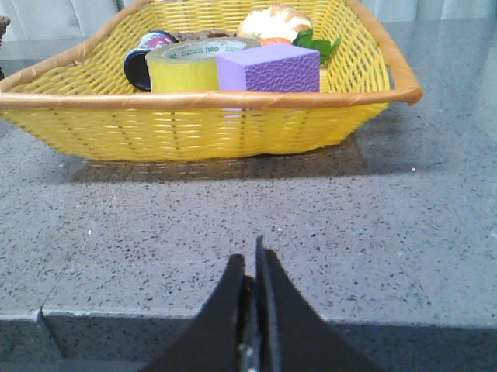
Operator: With one ping from a sonar on the camera, would it pick up the echo off the purple block seen at [268, 70] after the one off the dark round can seen at [138, 70]?
Robot: No.
Operator: Which way, left or right, would the purple block seen at [268, 70] travel in the picture if someone kicked it straight away from the yellow tape seen at [187, 69]?
Robot: Right.
Operator: One person says the purple block seen at [268, 70] is left of the dark round can seen at [138, 70] in the camera view; another says right. Which word did the correct person use: right or left?
Robot: Right.
Operator: If a left-to-right scan line sweeps across the photo, does it pass the gripper after or before the dark round can seen at [138, 70]?
Robot: After.
Operator: At a constant speed, which of the purple block seen at [268, 70] or the dark round can seen at [138, 70] would the camera reach later if heading straight for it?
Robot: The dark round can.
